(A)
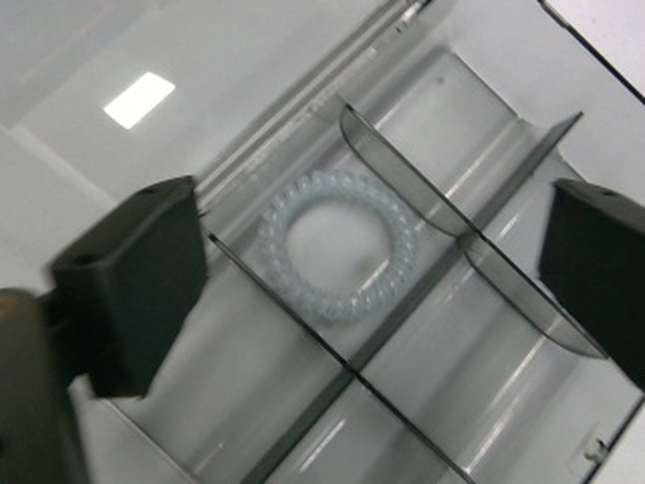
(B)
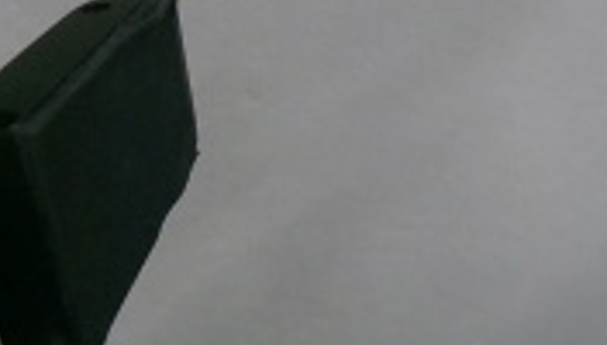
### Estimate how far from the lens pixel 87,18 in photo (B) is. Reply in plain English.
Estimated at 94 millimeters.

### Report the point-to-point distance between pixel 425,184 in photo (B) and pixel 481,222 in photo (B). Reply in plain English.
~16 millimeters

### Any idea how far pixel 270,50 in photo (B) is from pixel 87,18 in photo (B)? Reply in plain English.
It comes to 97 millimeters.

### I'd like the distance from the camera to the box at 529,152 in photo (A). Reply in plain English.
It's 171 millimeters away.

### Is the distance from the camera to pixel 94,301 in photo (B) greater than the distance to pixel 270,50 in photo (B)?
No.

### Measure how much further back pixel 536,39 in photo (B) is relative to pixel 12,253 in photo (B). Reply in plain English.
That's about 107 millimeters.

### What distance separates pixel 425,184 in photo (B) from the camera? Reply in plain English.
182 millimeters or so.

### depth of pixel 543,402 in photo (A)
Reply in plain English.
157 millimeters, roughly.

